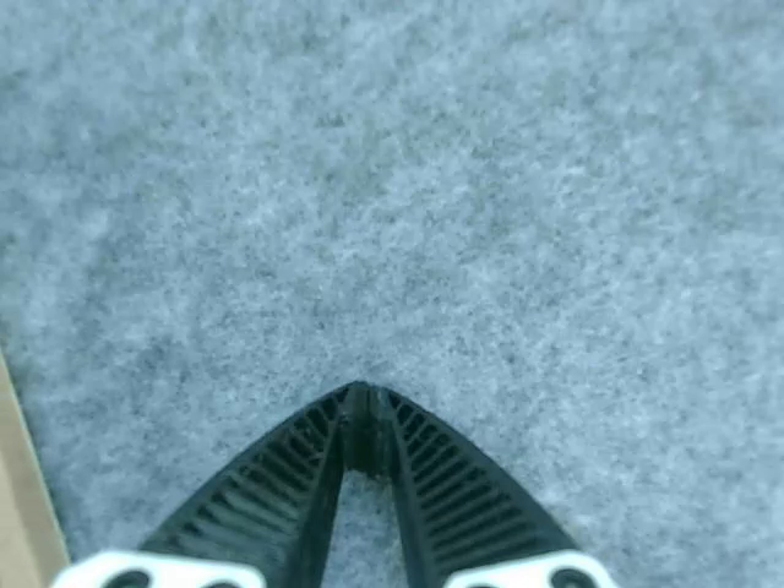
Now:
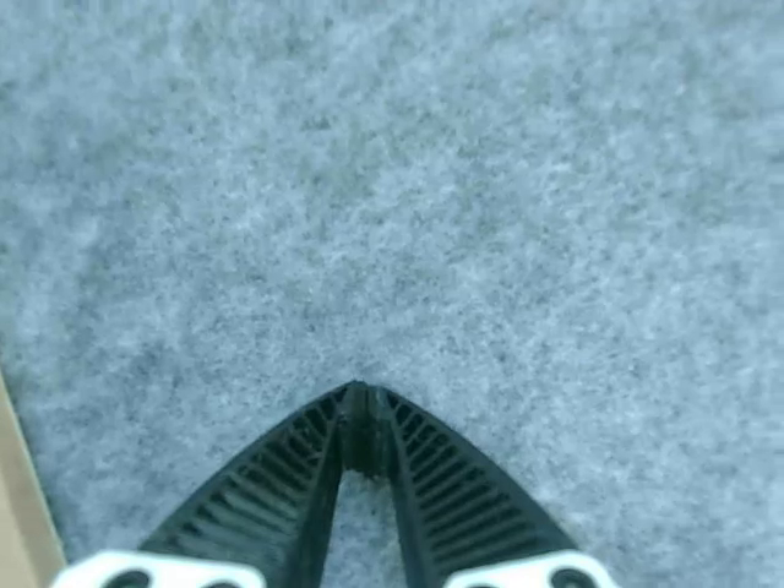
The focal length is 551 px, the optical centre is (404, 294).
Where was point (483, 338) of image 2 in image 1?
[492, 339]
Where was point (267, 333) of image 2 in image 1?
[276, 330]
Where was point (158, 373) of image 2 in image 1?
[165, 367]
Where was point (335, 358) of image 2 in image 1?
[343, 356]
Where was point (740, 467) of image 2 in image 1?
[745, 472]
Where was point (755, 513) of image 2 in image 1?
[758, 519]
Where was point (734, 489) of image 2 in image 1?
[739, 494]
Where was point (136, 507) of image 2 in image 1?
[140, 502]
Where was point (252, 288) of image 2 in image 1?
[262, 284]
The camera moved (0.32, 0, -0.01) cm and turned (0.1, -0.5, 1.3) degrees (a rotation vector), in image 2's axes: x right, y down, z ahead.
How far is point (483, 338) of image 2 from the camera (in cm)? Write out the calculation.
Same point in image 1: (492, 339)
Lens distortion: small
With the camera's turn undone = (492, 339) rotated by (-0.1, 0.5, -1.3) degrees = (498, 338)
Shift in x = 498 − 483 = 15 px
Pixels from centre = 498 − 404 = 94 px
Depth = (focal length × move right − pixels from centre × move ahead) ÷ shift = (551 × 0.32 − 94 × (-0.01)) ÷ 15 = (176.32 − (-0.94)) ÷ 15 = 177.26 ÷ 15 = 11.8 cm
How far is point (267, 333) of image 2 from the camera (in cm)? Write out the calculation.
Same point in image 1: (276, 330)
Lens distortion: small
With the camera's turn undone = (276, 330) rotated by (-0.1, 0.5, -1.3) degrees = (282, 334)
Shift in x = 282 − 267 = 15 px
Pixels from centre = 282 − 404 = -122 px
Depth = (focal length × move right − pixels from centre × move ahead) ÷ shift = (551 × 0.32 − (-122) × (-0.01)) ÷ 15 = (176.32 − 1.22) ÷ 15 = 175.1 ÷ 15 = 11.7 cm
